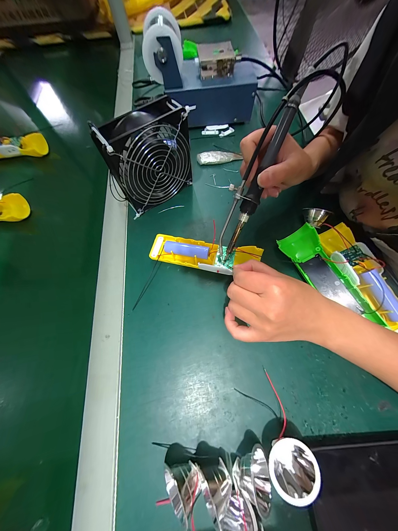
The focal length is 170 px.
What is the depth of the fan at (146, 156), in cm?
26.2
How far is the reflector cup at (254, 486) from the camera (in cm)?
16.4
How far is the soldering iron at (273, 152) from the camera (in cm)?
19.8
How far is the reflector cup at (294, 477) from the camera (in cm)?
16.8
